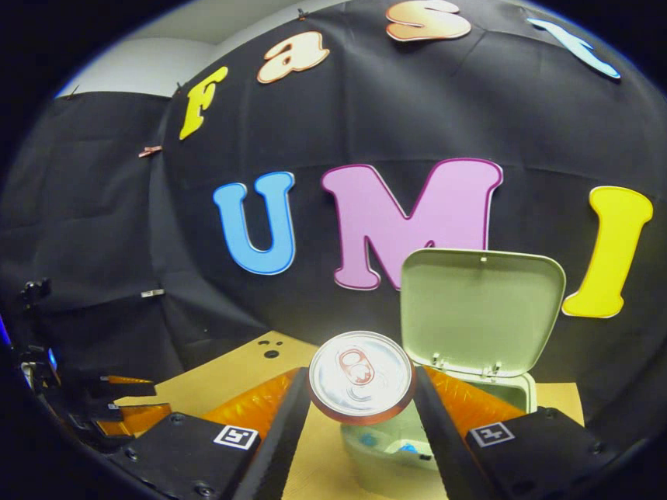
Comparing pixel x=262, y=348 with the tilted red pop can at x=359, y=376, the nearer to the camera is the tilted red pop can at x=359, y=376.
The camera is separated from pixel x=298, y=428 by 8.9 centimetres.
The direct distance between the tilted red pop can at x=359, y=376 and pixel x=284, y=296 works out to 63.3 centimetres.
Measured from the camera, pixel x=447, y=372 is 27.8 centimetres away.
